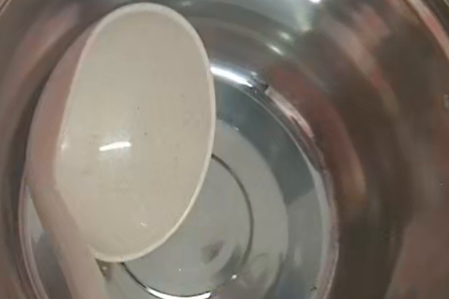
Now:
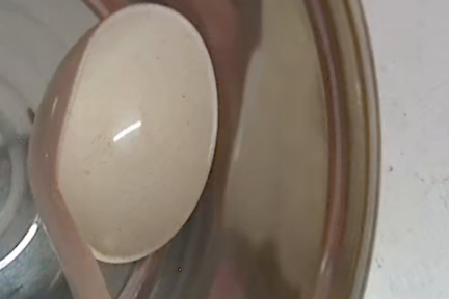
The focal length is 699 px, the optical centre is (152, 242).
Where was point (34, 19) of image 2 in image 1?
[260, 139]
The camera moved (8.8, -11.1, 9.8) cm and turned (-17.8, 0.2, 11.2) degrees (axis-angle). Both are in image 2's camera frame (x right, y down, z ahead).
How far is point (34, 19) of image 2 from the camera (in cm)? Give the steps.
Same point in image 1: (260, 139)
Lens distortion: small, but non-square pixels can throw off triangulation
Estimated depth ≈ 28.7 cm
